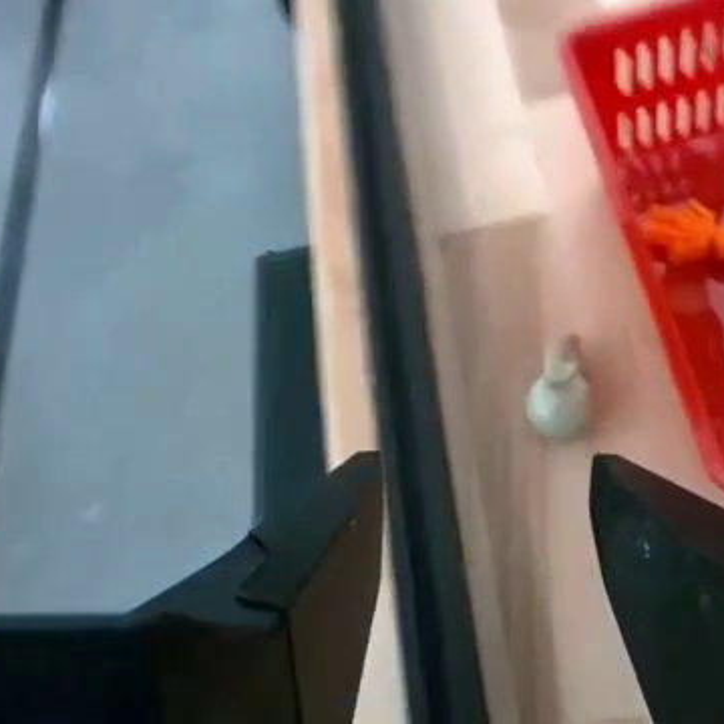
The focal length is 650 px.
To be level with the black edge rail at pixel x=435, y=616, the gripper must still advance six centimetres.
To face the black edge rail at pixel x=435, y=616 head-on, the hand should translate one centimetre left and eight centimetres down.
